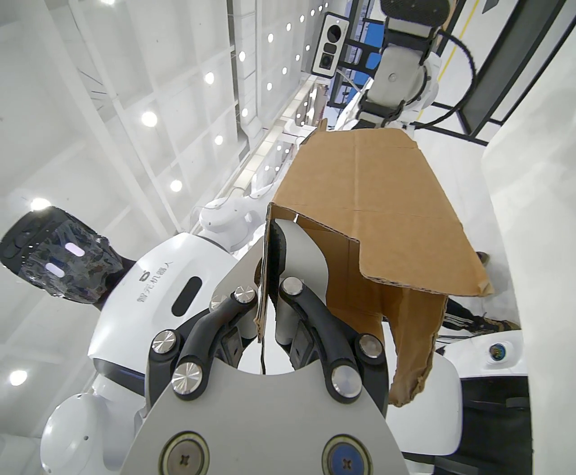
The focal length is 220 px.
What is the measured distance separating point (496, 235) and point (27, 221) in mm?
1725

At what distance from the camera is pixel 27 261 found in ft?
1.207

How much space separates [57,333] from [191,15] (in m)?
5.137

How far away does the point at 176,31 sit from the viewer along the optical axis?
296.1 cm

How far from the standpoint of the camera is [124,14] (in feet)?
7.744

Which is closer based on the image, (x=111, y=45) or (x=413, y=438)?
(x=413, y=438)

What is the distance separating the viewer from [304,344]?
0.079 meters

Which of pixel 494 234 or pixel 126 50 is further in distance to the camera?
pixel 126 50

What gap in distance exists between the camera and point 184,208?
4492 mm

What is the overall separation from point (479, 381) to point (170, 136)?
14.311 feet

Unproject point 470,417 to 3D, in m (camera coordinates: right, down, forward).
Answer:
(0.573, 0.504, 0.536)

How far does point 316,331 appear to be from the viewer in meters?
0.072

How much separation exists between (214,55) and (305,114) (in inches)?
113.18

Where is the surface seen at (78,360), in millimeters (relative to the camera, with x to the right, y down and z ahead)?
(-3123, 2034, 3509)

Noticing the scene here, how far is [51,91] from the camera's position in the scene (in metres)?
2.095

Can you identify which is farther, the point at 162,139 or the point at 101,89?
the point at 162,139

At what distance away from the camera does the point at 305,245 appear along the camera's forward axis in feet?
0.351

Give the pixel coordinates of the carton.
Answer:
[369,212]
